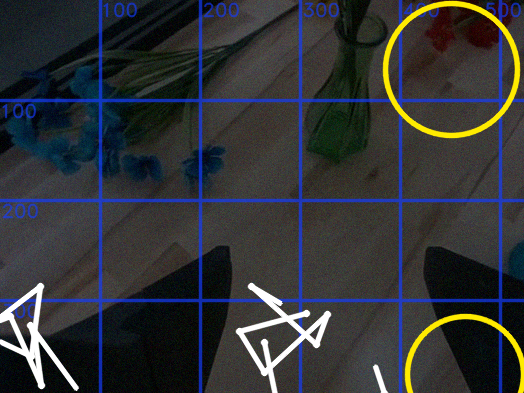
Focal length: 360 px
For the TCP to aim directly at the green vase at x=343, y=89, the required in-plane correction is 2.6 centimeters right and 4.1 centimeters up.
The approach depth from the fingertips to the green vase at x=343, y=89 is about 20.0 centimeters.
